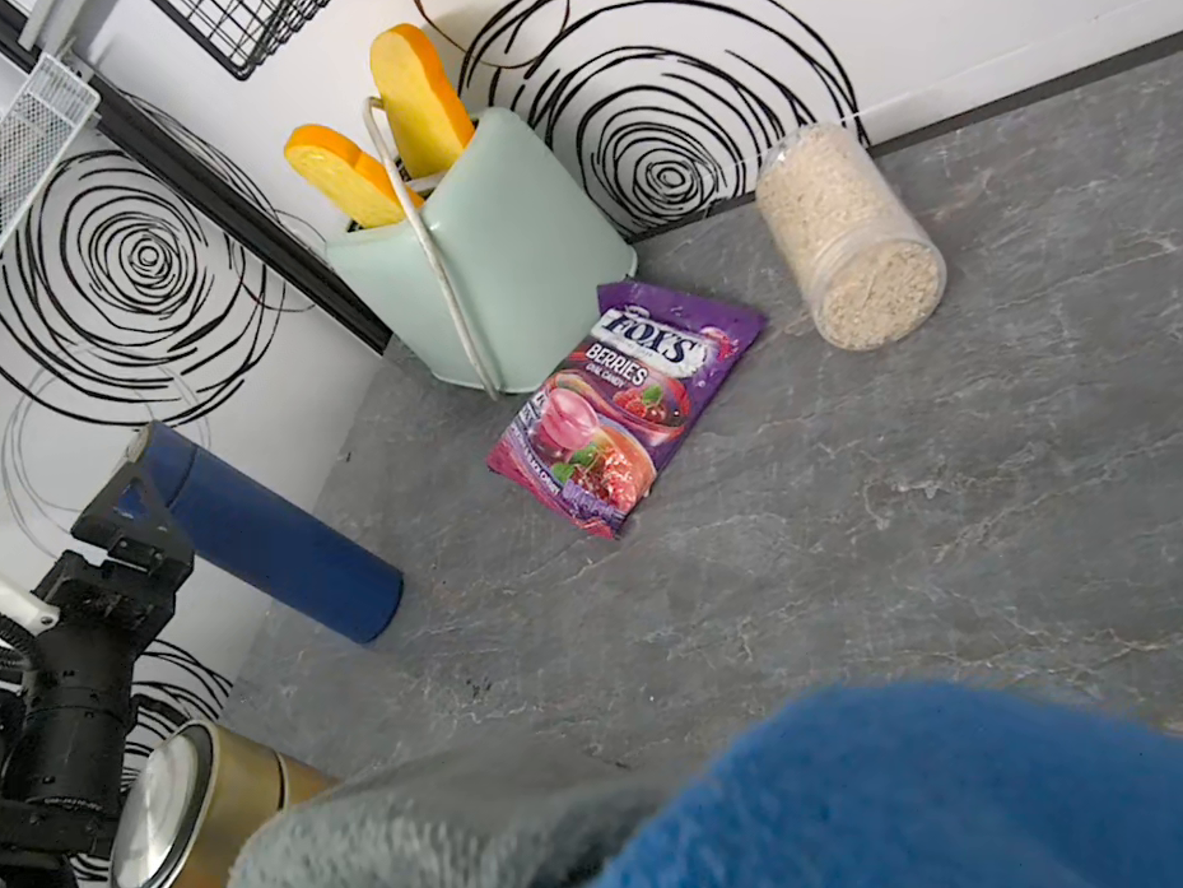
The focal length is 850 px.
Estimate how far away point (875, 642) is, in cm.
38.0
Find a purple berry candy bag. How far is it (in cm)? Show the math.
Pixel: (596, 432)
Endpoints: (549, 506), (690, 295)
Size in pixels = sqrt((690 - 549)**2 + (506 - 295)**2) = 254 px
Real size ~ 16.2 cm
Depth = focal length * real size / size in pixels = 850 * 16.2 / 254 = 54.2 cm
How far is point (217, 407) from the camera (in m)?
0.892
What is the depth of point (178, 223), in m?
0.880
